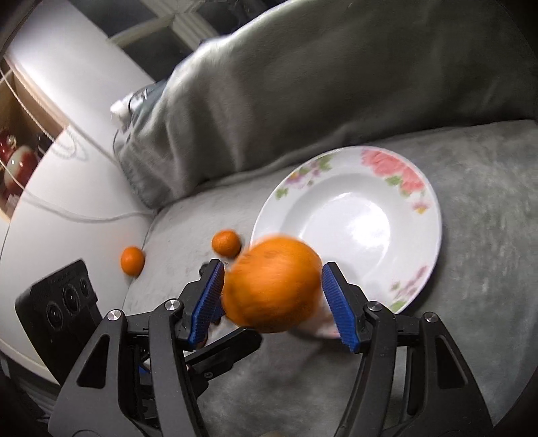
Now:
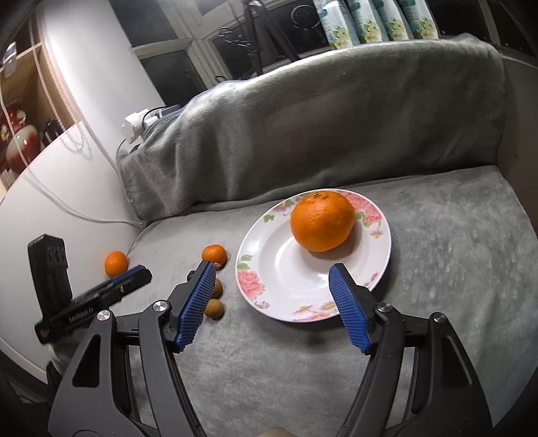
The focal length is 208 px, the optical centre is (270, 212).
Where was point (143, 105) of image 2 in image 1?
[129, 91]
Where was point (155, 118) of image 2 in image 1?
[141, 101]
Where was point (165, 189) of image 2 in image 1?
[167, 173]
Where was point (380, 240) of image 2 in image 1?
[426, 216]
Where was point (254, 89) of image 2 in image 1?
[239, 41]
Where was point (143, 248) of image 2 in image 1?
[156, 239]
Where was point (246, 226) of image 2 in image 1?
[259, 202]
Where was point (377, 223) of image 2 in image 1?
[419, 192]
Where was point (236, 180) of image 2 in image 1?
[241, 149]
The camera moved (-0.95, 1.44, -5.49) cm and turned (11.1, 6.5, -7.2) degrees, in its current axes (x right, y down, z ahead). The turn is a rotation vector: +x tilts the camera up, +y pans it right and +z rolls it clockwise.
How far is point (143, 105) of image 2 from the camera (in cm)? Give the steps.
Same point in image 1: (129, 91)
Lens distortion: too large to triangulate
Depth ≈ 54.3 cm
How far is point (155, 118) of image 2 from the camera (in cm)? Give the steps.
Same point in image 1: (141, 101)
Lens distortion: too large to triangulate
Depth ≈ 36.6 cm
